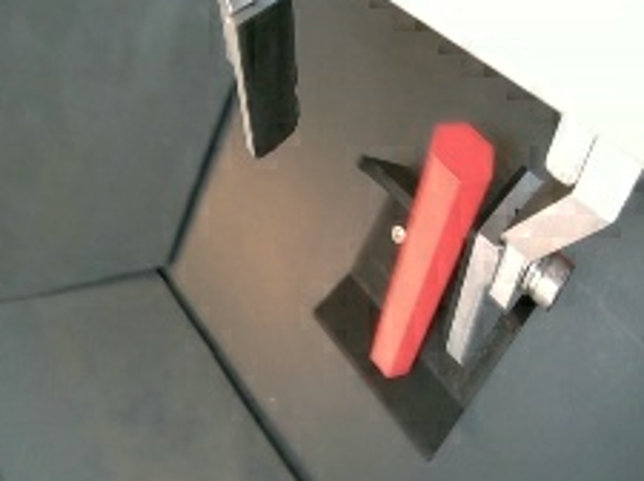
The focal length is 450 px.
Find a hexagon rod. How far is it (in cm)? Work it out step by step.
Position in the image: (422, 250)
Edge pixels: (397, 377), (470, 127)
Span in pixels = sqrt((470 - 397)^2 + (377 - 127)^2) = 260 px
Real span: about 15.1 cm
Depth = focal length * real span / span in pixels = 450 * 15.1 / 260 = 26.1 cm
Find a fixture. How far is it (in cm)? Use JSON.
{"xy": [413, 370], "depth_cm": 33.4}
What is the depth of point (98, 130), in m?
0.405
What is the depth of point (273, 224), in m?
0.404
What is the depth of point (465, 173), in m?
0.205
